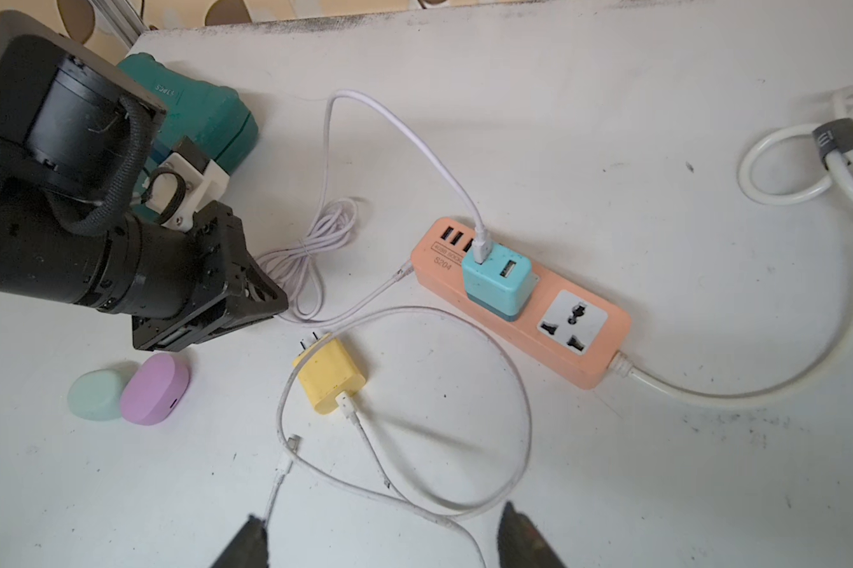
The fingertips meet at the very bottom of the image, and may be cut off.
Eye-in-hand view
What is the projected distance from the fingertips to the boxy yellow charger located at (x=330, y=377) along the approach direction?
1: 4.4 cm
2: 9.5 cm
3: 20.4 cm
4: 2.1 cm
Answer: 3: 20.4 cm
How much left-right adjustment before the fingers are lined up with the boxy yellow charger located at (x=330, y=377)?
1: right by 3.8 cm
2: left by 3.8 cm
Answer: 2: left by 3.8 cm
